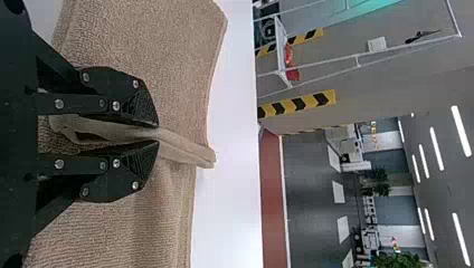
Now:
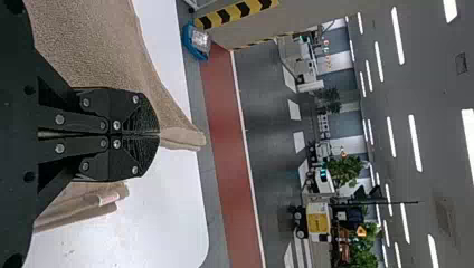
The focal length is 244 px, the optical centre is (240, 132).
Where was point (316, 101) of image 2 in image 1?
[362, 180]
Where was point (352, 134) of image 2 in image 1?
[405, 223]
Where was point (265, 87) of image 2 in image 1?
[310, 169]
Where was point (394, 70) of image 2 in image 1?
[457, 161]
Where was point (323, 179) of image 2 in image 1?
out of view
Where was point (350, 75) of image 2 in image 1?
[399, 156]
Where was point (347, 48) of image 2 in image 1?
[395, 128]
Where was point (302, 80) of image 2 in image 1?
[347, 160]
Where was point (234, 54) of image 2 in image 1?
[282, 138]
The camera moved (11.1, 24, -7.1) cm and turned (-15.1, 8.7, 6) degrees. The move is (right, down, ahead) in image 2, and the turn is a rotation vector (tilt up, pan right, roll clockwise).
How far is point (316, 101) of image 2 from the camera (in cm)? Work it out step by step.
In image 1: (362, 180)
Lens distortion: small
With the camera's turn undone = (362, 180) rotated by (15.1, -8.7, -6) degrees = (318, 104)
Parallax in y = 104 - 101 = 3 px, too small to triangulate
Depth by eye ~ 1394.5 cm
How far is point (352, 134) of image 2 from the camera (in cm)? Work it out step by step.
In image 1: (405, 223)
Lens distortion: small
With the camera's turn undone = (405, 223) rotated by (15.1, -8.7, -6) degrees = (354, 137)
Parallax in y = 137 - 134 = 3 px, too small to triangulate
Depth by eye ~ 1355.0 cm
